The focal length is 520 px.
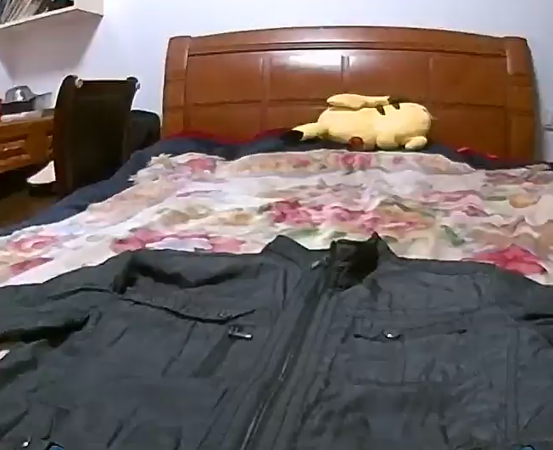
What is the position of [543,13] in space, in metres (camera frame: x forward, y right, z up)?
(1.700, 0.961, 0.803)

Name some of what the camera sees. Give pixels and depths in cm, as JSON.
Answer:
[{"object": "headboard", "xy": [347, 75], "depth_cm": 189.9}, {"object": "jacket", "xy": [296, 441], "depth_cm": 27.1}]

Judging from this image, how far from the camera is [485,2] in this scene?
5.708 feet

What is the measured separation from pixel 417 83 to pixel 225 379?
171.5 centimetres

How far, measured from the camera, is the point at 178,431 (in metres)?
0.282

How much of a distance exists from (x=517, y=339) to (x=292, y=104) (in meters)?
1.662

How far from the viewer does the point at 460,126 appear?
72.83 inches

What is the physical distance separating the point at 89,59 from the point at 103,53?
0.069 meters

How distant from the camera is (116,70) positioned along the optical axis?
2.083m

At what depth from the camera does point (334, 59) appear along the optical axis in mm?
1899

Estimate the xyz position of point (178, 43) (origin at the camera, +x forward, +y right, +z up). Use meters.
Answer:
(2.005, -0.378, 0.712)

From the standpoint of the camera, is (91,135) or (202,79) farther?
(202,79)

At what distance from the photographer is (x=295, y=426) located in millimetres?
288

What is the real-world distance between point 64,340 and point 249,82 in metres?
1.667

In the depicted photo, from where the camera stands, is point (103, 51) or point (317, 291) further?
point (103, 51)

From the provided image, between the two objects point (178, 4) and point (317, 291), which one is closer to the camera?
point (317, 291)

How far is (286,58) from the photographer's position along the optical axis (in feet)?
6.336

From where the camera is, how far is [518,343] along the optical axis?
0.372 metres
